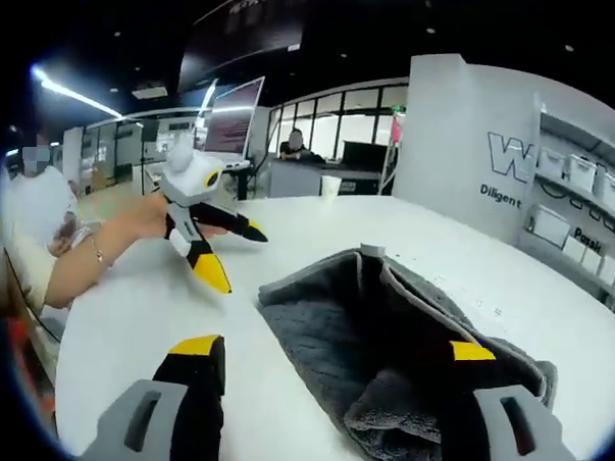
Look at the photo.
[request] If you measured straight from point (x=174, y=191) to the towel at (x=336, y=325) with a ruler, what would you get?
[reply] Just about 9.9 inches.
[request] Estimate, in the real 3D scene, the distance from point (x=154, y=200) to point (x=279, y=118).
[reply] roughly 265.9 inches
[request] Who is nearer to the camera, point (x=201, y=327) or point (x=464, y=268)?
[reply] Point (x=201, y=327) is closer.
